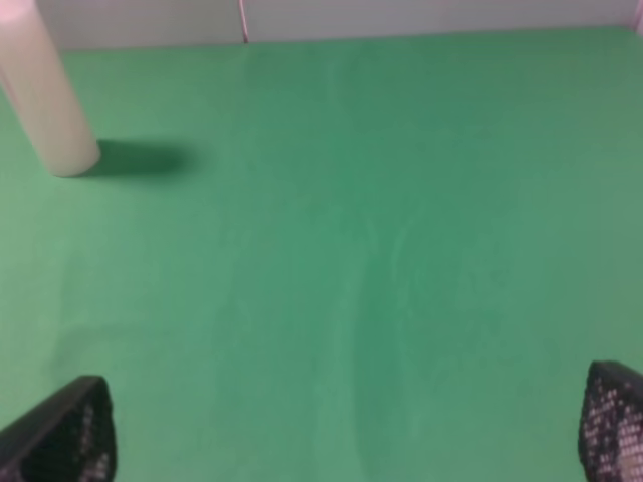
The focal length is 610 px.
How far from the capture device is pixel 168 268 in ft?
1.54

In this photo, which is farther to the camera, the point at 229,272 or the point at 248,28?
the point at 248,28

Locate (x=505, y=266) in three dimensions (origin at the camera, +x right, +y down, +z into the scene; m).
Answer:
(0.141, 0.019, 0.474)

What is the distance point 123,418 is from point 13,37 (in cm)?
28.0

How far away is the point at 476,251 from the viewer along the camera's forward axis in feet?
1.59

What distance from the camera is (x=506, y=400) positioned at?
40.0 centimetres

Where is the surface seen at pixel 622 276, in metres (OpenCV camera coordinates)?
(0.227, 0.026, 0.469)

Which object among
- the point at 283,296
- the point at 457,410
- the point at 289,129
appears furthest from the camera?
the point at 289,129

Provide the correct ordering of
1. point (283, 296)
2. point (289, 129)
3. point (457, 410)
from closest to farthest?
point (457, 410) < point (283, 296) < point (289, 129)

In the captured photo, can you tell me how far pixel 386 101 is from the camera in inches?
24.23

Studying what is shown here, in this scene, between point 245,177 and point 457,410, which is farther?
point 245,177

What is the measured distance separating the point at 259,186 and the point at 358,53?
231 millimetres

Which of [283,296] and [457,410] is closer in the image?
[457,410]

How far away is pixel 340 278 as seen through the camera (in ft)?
1.52

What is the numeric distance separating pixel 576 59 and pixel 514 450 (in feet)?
1.52

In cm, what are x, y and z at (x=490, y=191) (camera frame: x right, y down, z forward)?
(14.4, -4.4, 53.1)

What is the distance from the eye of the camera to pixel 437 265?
474 millimetres

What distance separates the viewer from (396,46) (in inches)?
26.87

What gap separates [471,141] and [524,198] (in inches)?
3.29

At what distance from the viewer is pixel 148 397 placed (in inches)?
15.72

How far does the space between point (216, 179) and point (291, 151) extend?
75 millimetres

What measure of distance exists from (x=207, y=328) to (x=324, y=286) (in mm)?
91

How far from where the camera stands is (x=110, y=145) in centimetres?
56.5
